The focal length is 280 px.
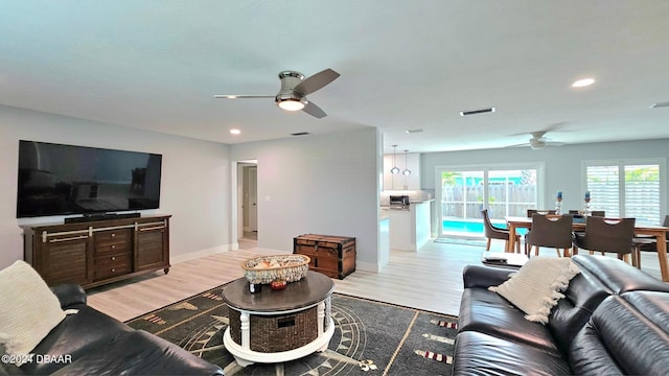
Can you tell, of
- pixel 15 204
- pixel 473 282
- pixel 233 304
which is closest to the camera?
pixel 233 304

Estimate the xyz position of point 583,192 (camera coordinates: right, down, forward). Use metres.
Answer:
(5.71, 0.11, 6.46)

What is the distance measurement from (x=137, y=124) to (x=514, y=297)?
5.26 meters

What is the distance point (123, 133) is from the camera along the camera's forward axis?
4461mm

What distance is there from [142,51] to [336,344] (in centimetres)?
276

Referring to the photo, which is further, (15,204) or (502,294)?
(15,204)

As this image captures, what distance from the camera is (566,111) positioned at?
144 inches

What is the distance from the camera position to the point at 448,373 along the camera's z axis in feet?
6.72

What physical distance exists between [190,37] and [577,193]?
813 centimetres

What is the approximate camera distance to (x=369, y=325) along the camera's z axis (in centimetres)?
278

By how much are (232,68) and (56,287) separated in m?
2.29

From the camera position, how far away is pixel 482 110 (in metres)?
3.61

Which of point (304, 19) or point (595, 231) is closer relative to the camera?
point (304, 19)

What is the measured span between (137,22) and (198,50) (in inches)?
15.5

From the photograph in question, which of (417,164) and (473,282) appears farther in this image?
(417,164)

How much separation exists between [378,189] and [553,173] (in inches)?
194

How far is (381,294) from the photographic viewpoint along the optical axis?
3645 millimetres

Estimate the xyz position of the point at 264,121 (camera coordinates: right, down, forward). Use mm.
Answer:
(-1018, -972, 4129)

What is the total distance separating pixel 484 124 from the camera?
4441mm

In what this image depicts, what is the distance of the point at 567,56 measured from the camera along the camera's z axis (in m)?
2.13

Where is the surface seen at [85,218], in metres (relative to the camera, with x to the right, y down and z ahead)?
(-3.30, 0.41, 3.73)

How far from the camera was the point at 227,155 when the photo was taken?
6250 millimetres

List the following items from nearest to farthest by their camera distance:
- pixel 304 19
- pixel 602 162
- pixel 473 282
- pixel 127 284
pixel 304 19, pixel 473 282, pixel 127 284, pixel 602 162
